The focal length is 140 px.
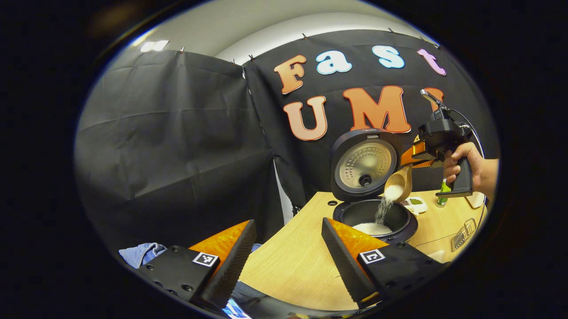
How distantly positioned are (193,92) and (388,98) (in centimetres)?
108.0

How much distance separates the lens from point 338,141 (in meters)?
0.352

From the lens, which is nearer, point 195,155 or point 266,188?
point 195,155

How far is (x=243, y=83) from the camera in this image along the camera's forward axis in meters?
1.013

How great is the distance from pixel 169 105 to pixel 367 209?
0.979 meters

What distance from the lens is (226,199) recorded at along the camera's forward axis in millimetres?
736

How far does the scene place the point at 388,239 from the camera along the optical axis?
0.691ft

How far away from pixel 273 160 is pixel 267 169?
0.114 metres

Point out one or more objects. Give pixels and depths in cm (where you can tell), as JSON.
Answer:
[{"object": "open rice cooker", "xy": [370, 217], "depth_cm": 39.2}, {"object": "wooden spoon", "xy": [399, 182]}, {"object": "tabletop", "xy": [297, 261], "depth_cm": 35.1}]

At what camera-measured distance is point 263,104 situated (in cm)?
104.3

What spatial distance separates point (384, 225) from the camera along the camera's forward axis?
1.145ft

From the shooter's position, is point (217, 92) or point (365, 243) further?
point (217, 92)

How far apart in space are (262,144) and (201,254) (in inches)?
41.41

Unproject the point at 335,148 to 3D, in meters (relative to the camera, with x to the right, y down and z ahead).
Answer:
(0.132, -0.040, 0.345)

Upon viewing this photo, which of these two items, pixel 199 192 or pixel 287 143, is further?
pixel 287 143

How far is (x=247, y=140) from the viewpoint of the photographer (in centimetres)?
94.3

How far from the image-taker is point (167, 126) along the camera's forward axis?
46.9 cm

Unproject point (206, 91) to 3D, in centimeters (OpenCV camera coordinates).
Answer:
(-47.8, -49.0, 68.0)
